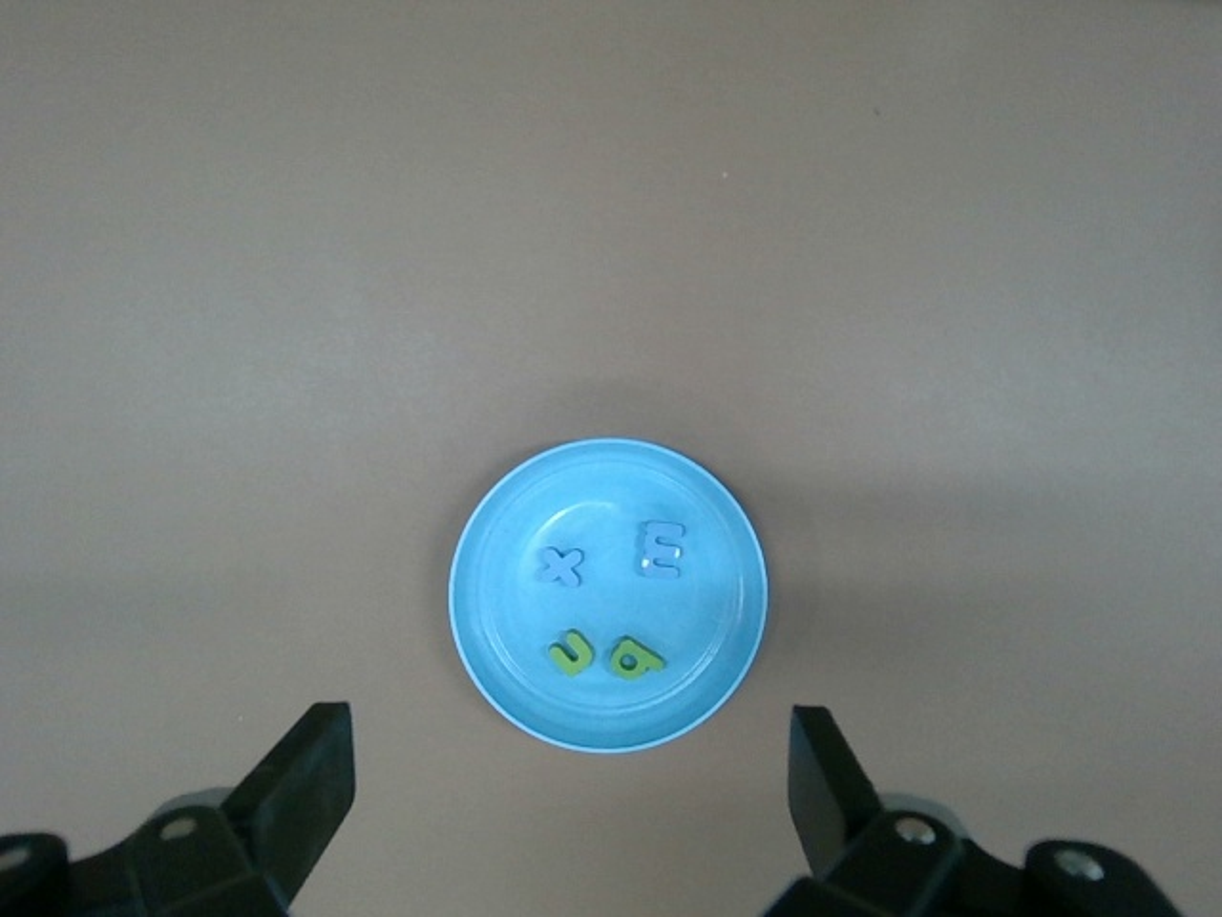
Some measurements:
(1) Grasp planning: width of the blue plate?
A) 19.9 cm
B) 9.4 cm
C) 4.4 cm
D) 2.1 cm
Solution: A) 19.9 cm
